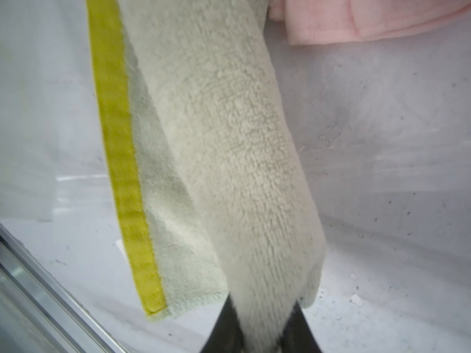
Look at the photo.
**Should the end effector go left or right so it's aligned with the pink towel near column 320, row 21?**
Pretty sure it's right.

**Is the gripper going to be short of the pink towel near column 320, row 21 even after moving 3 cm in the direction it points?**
Yes.

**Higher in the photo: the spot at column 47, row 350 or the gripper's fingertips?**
The gripper's fingertips are higher in the photo.

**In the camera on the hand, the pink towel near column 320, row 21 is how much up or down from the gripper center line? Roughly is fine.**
Roughly 11 cm up.

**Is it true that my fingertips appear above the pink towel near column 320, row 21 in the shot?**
No.

